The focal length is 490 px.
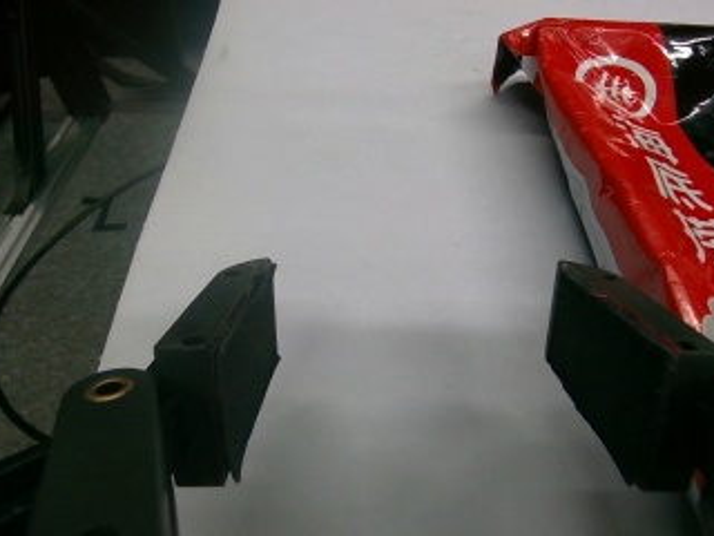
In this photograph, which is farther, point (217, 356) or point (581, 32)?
point (581, 32)

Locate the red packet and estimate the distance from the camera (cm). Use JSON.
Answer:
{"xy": [697, 190], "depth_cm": 13.1}

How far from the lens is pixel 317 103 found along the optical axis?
0.196 metres

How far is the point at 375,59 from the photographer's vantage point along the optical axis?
8.48 inches

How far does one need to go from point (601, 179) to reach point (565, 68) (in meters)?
0.051

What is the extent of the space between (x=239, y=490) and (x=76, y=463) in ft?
0.192

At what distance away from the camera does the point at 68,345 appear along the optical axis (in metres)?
0.821

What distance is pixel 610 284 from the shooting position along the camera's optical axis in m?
0.080

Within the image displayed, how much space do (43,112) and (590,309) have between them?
144.0 cm

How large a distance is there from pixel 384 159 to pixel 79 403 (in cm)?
13.2

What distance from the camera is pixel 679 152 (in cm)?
14.4

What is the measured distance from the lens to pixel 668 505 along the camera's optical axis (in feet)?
0.343

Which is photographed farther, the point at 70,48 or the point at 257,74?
the point at 70,48

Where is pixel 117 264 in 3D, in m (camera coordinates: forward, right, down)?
(0.923, -0.454, -0.006)

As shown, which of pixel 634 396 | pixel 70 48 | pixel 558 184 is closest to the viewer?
pixel 634 396

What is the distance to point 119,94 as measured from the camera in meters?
1.247

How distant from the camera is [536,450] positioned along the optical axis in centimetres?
11.2

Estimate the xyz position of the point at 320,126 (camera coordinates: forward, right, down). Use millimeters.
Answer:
(187, -14, -54)
